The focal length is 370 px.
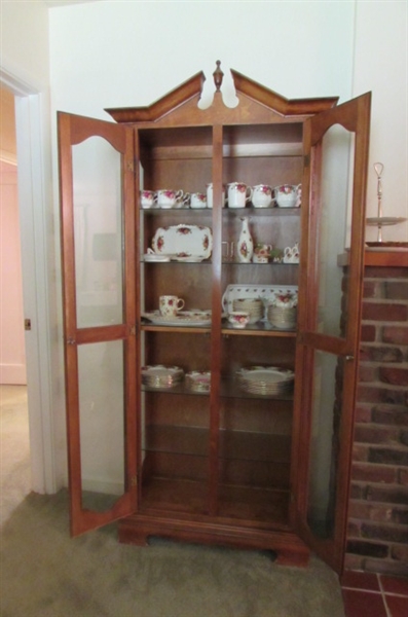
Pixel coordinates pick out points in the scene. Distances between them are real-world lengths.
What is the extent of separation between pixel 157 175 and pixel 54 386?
1282 mm

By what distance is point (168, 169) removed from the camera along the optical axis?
6.13 feet

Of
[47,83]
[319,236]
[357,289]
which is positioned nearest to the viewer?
[357,289]

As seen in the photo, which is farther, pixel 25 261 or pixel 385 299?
pixel 25 261

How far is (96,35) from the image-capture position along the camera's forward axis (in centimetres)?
189

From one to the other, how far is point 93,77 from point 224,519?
2.26 m

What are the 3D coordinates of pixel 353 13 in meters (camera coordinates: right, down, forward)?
(0.66, -1.30, 1.65)

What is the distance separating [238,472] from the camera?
74.9 inches

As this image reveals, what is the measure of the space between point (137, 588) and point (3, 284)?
3194 mm

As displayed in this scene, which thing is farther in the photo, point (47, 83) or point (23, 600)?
point (47, 83)

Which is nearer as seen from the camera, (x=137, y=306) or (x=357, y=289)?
(x=357, y=289)

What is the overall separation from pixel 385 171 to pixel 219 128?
0.75 meters

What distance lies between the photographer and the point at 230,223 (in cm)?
181

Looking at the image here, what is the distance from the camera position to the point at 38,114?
1.91m

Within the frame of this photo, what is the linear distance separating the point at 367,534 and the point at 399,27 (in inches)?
85.1

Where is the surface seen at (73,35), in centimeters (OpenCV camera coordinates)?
(-67, -140, 191)

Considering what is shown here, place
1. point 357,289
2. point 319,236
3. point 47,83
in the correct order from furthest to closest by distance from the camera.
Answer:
1. point 47,83
2. point 319,236
3. point 357,289

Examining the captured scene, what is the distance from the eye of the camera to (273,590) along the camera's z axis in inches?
59.9

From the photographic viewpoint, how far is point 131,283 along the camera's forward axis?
1631 millimetres

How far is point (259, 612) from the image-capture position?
1423 mm

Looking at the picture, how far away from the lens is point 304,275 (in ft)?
5.03

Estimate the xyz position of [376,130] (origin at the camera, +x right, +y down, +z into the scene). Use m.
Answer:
(0.75, -0.77, 1.62)

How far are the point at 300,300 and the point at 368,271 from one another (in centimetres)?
29
